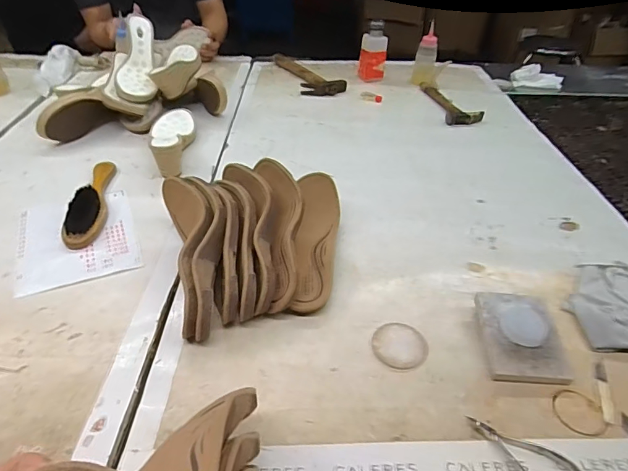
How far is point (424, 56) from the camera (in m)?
1.06
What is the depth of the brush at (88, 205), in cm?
66.4
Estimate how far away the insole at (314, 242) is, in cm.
57.5
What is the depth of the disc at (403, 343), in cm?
47.9
